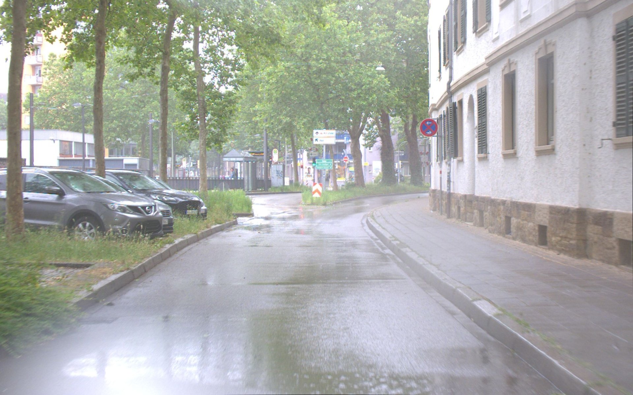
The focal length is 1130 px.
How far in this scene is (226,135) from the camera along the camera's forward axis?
4788cm

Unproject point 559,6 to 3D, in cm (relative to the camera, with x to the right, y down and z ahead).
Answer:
(399, -304, 1839)

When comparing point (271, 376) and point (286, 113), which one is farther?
point (286, 113)

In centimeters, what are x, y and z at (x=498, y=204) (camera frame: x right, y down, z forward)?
(414, 24, 2532)

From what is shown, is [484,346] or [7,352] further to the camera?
[484,346]

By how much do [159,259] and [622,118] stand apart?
795 centimetres

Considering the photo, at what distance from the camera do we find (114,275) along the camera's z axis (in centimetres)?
1641

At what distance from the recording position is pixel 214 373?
369 inches

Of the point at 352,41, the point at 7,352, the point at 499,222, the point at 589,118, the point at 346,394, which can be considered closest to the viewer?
the point at 346,394

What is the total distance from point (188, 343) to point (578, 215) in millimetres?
8248

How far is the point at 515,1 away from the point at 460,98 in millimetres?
10325

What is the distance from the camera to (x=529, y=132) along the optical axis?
834 inches

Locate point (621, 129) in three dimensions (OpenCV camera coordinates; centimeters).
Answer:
(424, -88, 1560)

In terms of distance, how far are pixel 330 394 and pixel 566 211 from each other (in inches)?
413

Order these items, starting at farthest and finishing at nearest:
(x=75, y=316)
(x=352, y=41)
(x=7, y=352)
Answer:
(x=352, y=41) → (x=75, y=316) → (x=7, y=352)

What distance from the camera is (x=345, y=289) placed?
68.7 metres

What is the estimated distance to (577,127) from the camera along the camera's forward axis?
1757 centimetres

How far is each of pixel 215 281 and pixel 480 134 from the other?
13.7 metres

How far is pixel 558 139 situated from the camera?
19533mm

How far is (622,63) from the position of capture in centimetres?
1552

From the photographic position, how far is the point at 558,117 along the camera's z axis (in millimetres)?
19521

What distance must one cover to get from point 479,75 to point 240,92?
2064 cm

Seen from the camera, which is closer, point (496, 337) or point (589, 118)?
point (496, 337)
